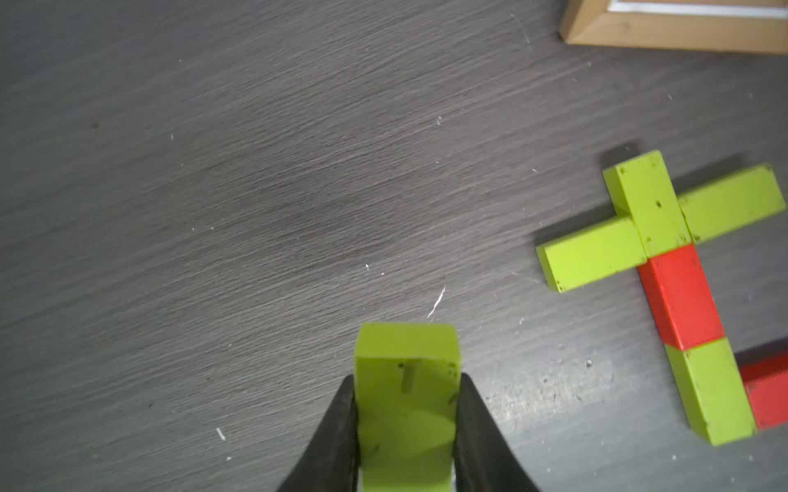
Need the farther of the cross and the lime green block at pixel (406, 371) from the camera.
the cross

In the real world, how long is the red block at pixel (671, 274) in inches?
2.3 inches

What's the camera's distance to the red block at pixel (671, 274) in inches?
6.9 inches

